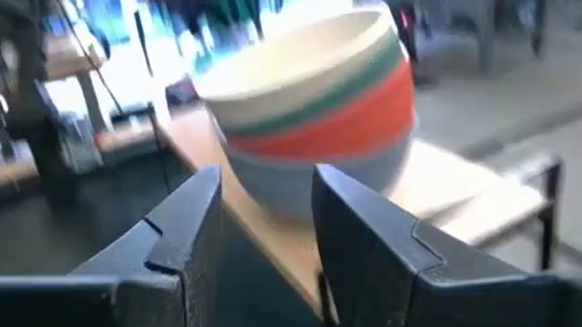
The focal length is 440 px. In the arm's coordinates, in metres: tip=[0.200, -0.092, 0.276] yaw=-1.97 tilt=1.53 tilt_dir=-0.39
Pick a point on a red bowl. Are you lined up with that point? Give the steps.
Red bowl: pixel (347, 132)
Spot straight below the gripper: below the image
Error right in the image ≈ 0.049 m
Error up in the image ≈ 0.152 m
Image right, in the arm's axes = (cos(yaw), sin(yaw)) = (cos(-1.97), sin(-1.97)) = (-0.389, -0.921)
Image up, in the arm's axes = (-sin(yaw), cos(yaw)) = (0.921, -0.389)
Move = error right × image right + error up × image up = 0.049 × (-0.389, -0.921) + 0.152 × (0.921, -0.389) = (0.121, -0.104) m
New position = tip + move = (0.200, -0.092) + (0.121, -0.104) = (0.321, -0.196) m
Distance to move = √(0.121² + (-0.104)²) = 0.160 m
Lined up (within 0.02 m)? 0.160 ≥ 0.02, so no
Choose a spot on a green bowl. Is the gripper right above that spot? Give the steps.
Green bowl: pixel (338, 98)
Spot straight below the gripper: below the image
Error right in the image ≈ 0.045 m
Error up in the image ≈ 0.151 m
Image right, in the arm's axes = (cos(yaw), sin(yaw)) = (cos(-1.97), sin(-1.97)) = (-0.389, -0.921)
Image up, in the arm's axes = (-sin(yaw), cos(yaw)) = (0.921, -0.389)
Move = error right × image right + error up × image up = 0.045 × (-0.389, -0.921) + 0.151 × (0.921, -0.389) = (0.122, -0.100) m
New position = tip + move = (0.200, -0.092) + (0.122, -0.100) = (0.322, -0.192) m
Distance to move = √(0.122² + (-0.100)²) = 0.158 m
Lined up (within 0.02 m)? 0.158 ≥ 0.02, so no
